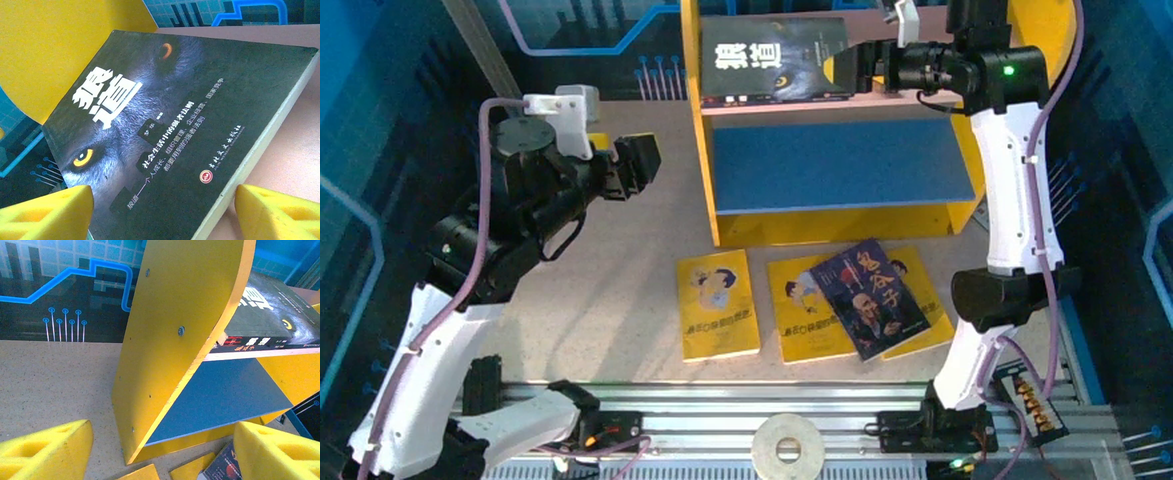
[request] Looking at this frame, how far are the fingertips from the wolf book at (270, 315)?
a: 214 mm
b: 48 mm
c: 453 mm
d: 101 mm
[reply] a: 214 mm
